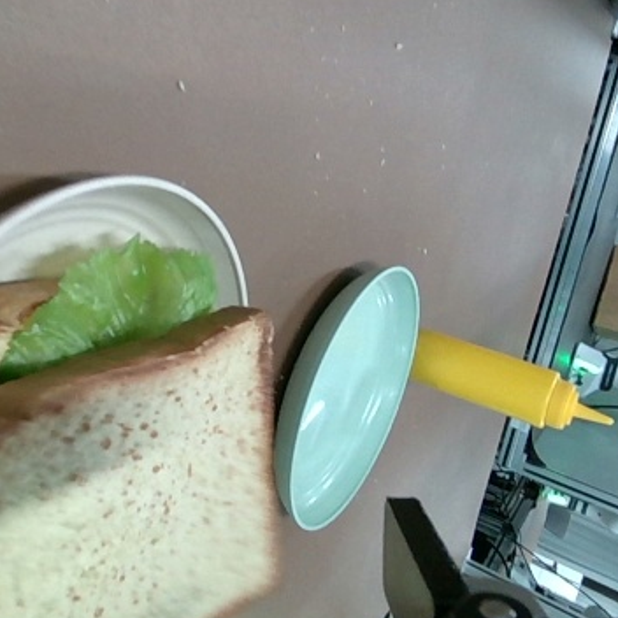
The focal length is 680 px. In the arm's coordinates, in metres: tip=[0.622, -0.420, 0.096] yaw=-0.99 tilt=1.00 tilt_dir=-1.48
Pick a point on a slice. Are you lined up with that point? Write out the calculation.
Slice: at (114, 466)
Where the gripper would land, going straight down: (47, 430)
Error right in the picture ≈ 0.016 m
Error up in the picture ≈ -0.023 m
Picture right, in the arm's axes = (cos(yaw), sin(yaw)) = (cos(-0.99), sin(-0.99)) = (0.549, -0.836)
Picture up, in the arm's axes = (-sin(yaw), cos(yaw)) = (0.836, 0.549)
Move = error right × picture right + error up × picture up = 0.016 × (0.549, -0.836) + (-0.023) × (0.836, 0.549) = (-0.010, -0.026) m
Target = tip + move = (0.622, -0.420) + (-0.010, -0.026) = (0.612, -0.446) m
Distance to move = √((-0.010)² + (-0.026)²) = 0.028 m
Lined up (within 0.02 m)? 0.028 ≥ 0.02, so no
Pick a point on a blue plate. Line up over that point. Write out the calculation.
Blue plate: at (350, 374)
Where the gripper would land, going straight down: (47, 430)
Error right in the picture ≈ 0.307 m
Error up in the picture ≈ -0.204 m (measured in the arm's xy plane; from this camera angle, the point appears above the landing spot)
Picture right, in the arm's axes = (cos(yaw), sin(yaw)) = (cos(-0.99), sin(-0.99)) = (0.549, -0.836)
Picture up, in the arm's axes = (-sin(yaw), cos(yaw)) = (0.836, 0.549)
Move = error right × picture right + error up × picture up = 0.307 × (0.549, -0.836) + (-0.204) × (0.836, 0.549) = (-0.002, -0.369) m
Target = tip + move = (0.622, -0.420) + (-0.002, -0.369) = (0.620, -0.789) m
Distance to move = √((-0.002)² + (-0.369)²) = 0.369 m
Lined up to begin with (within 0.02 m)? 0.369 ≥ 0.02, so no
